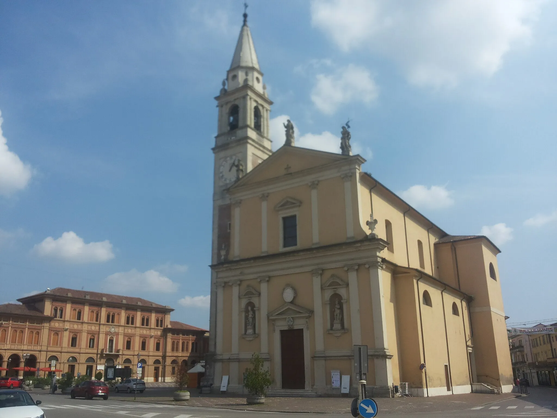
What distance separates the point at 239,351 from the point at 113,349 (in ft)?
141

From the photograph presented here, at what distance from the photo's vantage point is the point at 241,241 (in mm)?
28266

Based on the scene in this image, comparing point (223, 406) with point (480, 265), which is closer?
point (223, 406)

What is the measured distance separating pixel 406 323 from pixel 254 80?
24343 millimetres

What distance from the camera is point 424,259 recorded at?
3203 centimetres

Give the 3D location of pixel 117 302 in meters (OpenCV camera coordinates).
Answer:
(-21.53, 12.46, 64.62)

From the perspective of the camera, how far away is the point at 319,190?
25844mm

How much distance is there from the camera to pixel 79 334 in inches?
2362

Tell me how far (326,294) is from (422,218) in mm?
12039

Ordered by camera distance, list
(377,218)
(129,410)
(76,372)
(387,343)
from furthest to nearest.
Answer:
(76,372)
(377,218)
(387,343)
(129,410)

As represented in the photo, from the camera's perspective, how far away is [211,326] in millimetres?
34625

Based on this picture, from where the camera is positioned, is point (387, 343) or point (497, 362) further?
point (497, 362)

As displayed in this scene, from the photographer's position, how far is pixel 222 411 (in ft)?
54.3

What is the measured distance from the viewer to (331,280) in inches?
940

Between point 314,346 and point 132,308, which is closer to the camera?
point 314,346

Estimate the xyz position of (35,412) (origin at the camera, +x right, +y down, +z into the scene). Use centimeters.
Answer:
(-528, 442, 1052)

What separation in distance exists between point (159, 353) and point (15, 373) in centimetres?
1915

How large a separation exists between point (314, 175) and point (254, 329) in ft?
29.1

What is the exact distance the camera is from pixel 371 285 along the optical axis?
74.4 ft

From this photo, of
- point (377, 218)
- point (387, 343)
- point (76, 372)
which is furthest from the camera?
point (76, 372)

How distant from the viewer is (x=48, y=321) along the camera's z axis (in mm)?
57156

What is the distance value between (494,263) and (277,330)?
63.6ft

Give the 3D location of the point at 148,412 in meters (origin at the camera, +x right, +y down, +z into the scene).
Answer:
(-4.28, 6.73, 16.00)
